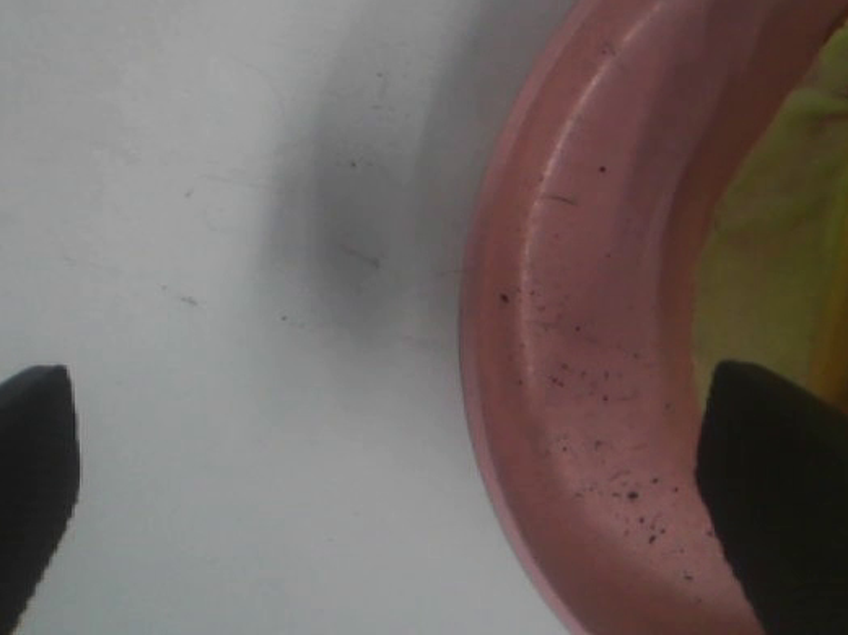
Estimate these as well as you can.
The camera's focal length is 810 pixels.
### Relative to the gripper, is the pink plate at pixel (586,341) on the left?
No

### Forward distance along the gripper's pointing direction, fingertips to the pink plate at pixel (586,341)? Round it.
7 cm.

